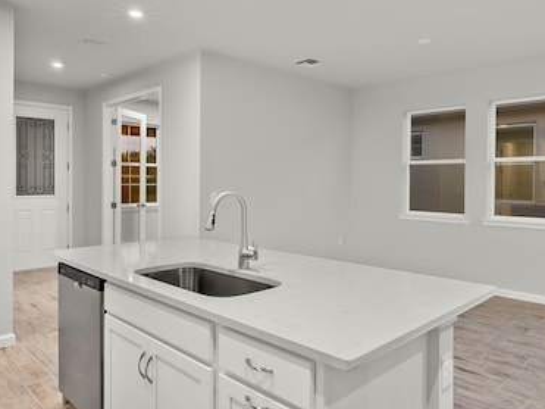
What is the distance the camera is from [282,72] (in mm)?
5366

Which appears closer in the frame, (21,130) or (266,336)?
(266,336)

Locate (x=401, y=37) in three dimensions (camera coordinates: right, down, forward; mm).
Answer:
(1177, -1518, 4124)

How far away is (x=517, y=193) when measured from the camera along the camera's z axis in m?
5.21

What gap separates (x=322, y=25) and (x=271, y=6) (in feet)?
1.96

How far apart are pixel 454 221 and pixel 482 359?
94.9 inches

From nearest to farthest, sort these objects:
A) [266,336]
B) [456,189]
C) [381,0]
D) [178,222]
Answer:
[266,336] < [381,0] < [178,222] < [456,189]

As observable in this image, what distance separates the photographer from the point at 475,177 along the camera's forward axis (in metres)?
5.22

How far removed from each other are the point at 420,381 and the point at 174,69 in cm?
413

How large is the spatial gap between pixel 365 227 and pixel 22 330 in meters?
4.22

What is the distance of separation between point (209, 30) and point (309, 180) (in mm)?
2422

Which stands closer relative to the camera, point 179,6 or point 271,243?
point 179,6

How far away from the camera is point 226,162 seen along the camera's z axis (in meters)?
4.75

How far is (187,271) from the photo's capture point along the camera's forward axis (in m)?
2.34

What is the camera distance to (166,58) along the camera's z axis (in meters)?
4.82

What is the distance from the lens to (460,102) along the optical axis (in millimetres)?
5309

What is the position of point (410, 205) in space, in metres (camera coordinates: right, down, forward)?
(1.83, 0.01, 6.06)

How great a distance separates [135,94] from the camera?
544 cm

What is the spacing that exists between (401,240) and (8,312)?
4419 mm

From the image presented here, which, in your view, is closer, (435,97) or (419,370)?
(419,370)

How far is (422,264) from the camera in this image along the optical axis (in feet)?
18.9

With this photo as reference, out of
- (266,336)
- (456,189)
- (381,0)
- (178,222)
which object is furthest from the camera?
(456,189)

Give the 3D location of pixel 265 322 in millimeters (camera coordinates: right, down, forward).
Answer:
(-21, 350, 1372)
